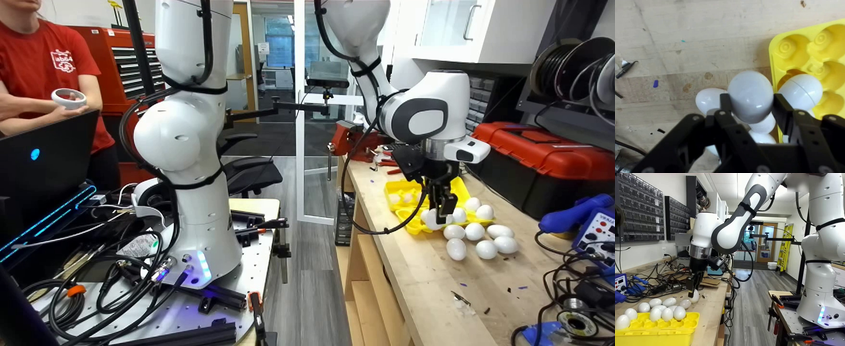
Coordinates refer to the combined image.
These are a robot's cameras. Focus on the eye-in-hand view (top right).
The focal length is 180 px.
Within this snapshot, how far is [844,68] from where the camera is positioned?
0.240 meters

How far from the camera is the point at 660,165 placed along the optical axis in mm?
78

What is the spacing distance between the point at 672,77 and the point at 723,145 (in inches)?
7.20

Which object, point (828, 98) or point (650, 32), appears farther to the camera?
point (828, 98)

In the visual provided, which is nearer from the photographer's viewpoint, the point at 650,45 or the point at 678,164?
the point at 678,164

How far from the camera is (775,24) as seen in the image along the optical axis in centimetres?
23.0

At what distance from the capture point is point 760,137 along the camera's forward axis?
289 mm

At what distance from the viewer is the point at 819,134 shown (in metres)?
0.099

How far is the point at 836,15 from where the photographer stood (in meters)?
0.230

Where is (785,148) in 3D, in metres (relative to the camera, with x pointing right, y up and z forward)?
(0.030, -0.033, 0.096)

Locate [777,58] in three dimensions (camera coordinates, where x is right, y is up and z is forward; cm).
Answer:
(6.3, 3.7, 24.0)

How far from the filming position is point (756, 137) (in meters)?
0.288

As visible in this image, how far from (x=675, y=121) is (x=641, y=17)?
0.172 meters

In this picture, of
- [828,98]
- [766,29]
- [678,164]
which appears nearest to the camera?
[678,164]

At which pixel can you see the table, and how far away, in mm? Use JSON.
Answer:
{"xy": [685, 53], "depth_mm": 242}

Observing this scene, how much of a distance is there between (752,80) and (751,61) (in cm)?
9.9

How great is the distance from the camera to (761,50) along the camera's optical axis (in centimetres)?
24.6

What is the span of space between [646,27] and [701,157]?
26.4 cm
